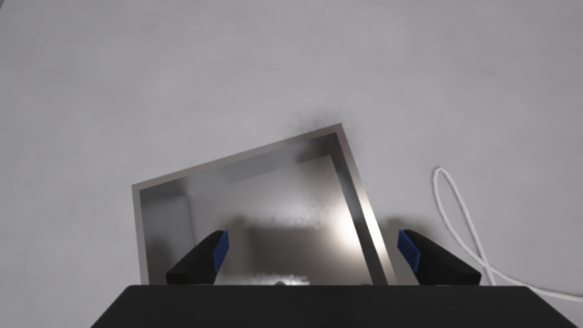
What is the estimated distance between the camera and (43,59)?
24.3 centimetres

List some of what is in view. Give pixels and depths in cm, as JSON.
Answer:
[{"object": "bin", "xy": [267, 216], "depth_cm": 17.8}]

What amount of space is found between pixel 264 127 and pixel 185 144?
0.074 meters

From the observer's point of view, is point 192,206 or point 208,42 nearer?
point 192,206

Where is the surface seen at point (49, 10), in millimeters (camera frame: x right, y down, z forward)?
(-278, -177, 258)

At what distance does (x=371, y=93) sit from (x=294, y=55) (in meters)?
0.080

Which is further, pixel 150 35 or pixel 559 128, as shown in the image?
pixel 150 35

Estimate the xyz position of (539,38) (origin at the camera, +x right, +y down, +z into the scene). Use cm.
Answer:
(21.0, -10.6, 18.9)

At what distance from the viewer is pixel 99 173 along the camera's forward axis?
205 mm

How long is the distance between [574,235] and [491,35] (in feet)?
0.547

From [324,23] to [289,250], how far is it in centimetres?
20.8

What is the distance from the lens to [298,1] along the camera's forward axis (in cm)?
22.4

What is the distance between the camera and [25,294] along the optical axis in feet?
0.618

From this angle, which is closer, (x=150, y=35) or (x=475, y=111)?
(x=475, y=111)

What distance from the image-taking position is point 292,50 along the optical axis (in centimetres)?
21.2

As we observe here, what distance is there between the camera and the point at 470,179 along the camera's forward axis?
171mm

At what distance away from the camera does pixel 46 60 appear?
9.52 inches

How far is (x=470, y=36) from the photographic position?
0.196m
